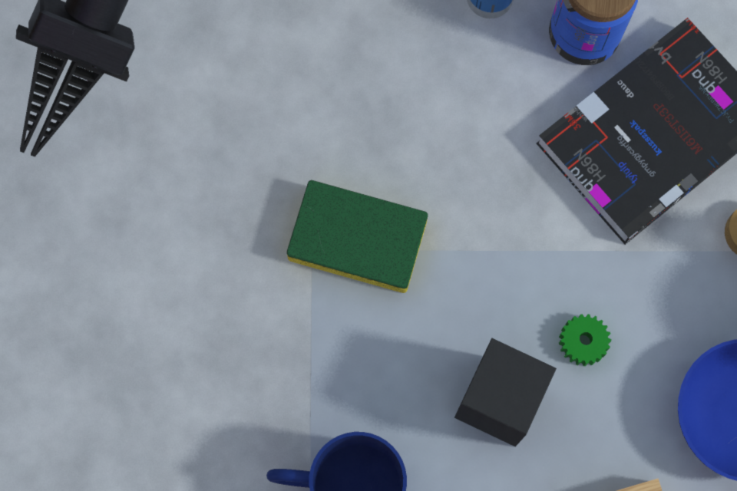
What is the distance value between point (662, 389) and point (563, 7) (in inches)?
13.49

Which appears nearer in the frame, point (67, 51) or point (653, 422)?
point (67, 51)

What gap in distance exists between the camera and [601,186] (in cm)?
139.0

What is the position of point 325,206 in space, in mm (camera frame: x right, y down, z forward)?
(-38, -34, 1382)

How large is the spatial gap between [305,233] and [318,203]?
0.095 ft

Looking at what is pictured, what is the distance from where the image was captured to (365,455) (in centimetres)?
135.3

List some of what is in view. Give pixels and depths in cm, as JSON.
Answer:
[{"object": "sponge", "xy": [357, 236], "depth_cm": 137.6}, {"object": "gear", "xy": [580, 349], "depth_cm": 136.4}]

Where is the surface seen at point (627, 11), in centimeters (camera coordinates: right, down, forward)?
(22.0, -19.9, 133.9)

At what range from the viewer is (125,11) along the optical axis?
1.45 m

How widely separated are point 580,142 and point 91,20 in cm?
45.6

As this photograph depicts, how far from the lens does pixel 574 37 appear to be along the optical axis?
4.538 ft

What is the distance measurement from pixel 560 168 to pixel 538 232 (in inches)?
2.50

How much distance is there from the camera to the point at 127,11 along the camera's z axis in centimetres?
145.1

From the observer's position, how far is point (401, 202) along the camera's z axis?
1410 mm

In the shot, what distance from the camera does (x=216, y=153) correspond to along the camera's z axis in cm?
142.0

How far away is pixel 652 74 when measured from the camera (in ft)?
4.64

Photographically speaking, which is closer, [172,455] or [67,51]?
[67,51]
